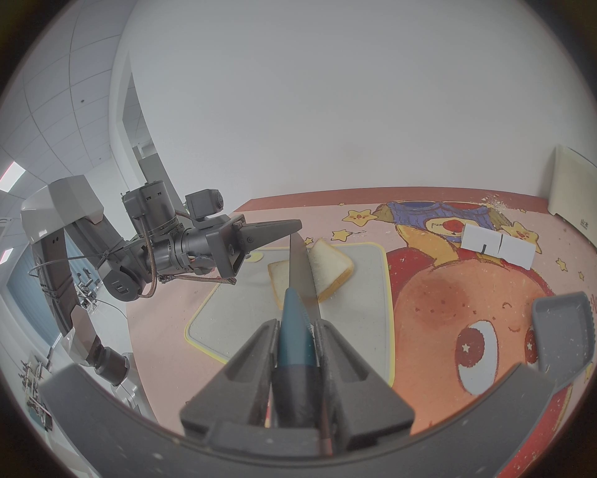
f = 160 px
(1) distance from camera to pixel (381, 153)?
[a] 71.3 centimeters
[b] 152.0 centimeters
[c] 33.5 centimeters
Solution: c
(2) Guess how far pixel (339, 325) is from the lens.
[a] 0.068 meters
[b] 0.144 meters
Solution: b
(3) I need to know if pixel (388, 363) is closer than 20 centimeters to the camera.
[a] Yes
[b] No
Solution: a
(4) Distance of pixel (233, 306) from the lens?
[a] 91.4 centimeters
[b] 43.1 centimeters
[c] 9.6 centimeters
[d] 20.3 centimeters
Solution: d
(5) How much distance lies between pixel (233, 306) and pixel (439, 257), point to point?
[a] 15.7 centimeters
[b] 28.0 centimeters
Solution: b
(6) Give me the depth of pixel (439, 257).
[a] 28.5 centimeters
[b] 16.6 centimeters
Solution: b
